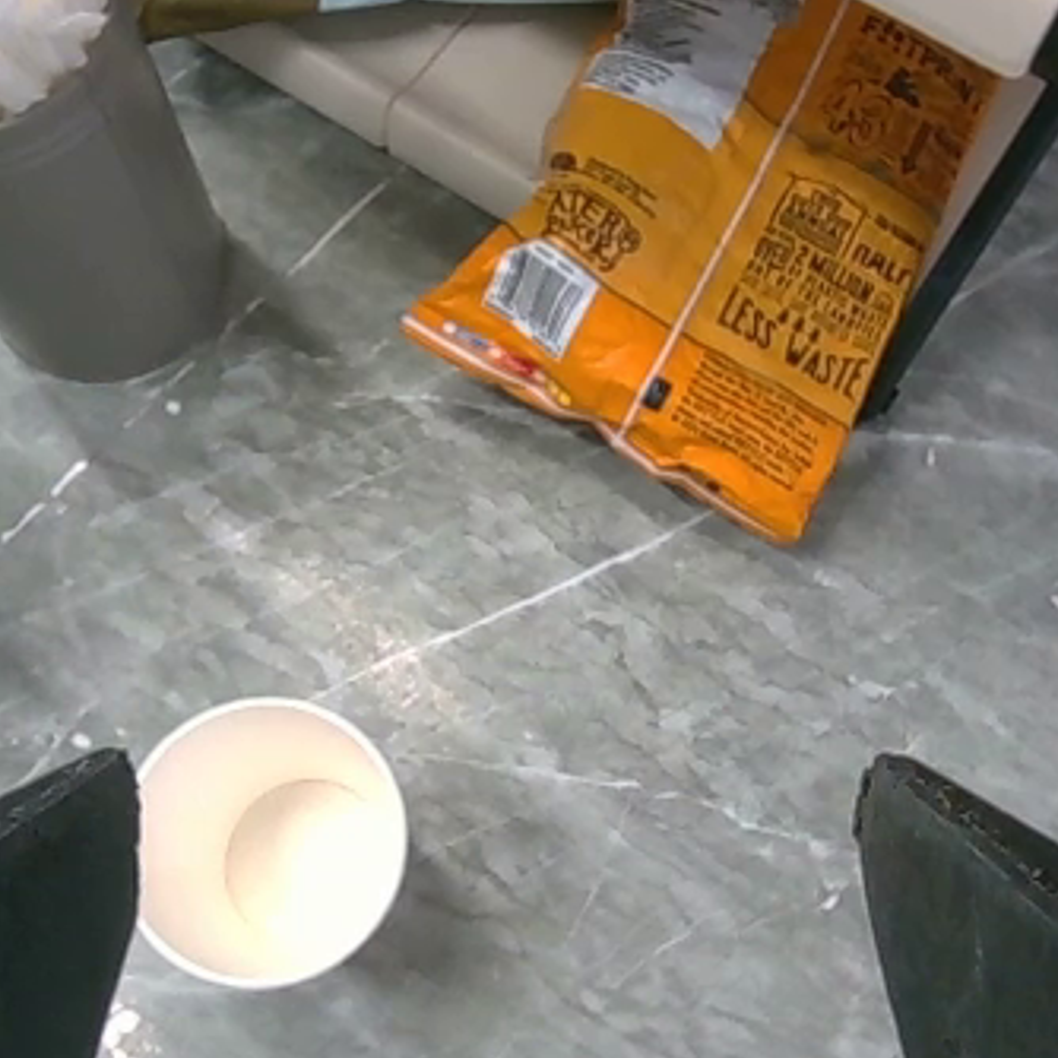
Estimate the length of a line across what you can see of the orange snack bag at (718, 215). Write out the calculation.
Actual size: about 15.0 cm
Opposite edges: (554, 124), (897, 315)
Size in pixels = sqrt((897 - 554)^2 + (315 - 124)^2) = 393 px
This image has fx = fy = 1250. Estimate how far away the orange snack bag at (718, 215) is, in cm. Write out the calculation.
Distance = focal length * actual size / size in pixels = 1250 * 15.0 / 393 = 47.7 cm
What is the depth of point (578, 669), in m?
0.490
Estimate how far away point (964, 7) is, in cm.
30.8
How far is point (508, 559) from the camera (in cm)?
50.2
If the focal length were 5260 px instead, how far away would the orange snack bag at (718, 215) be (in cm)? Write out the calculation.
Distance = focal length * actual size / size in pixels = 5260 * 15.0 / 393 = 200.8 cm
